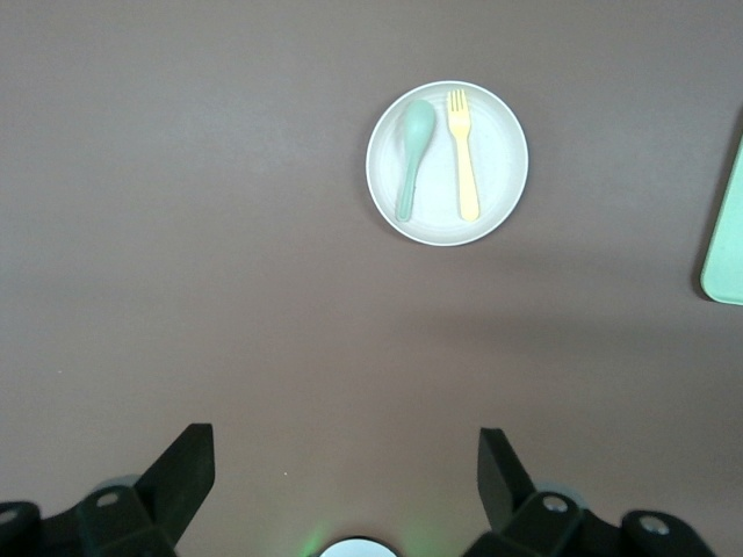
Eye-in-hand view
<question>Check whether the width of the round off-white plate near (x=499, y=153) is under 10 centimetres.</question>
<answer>No</answer>
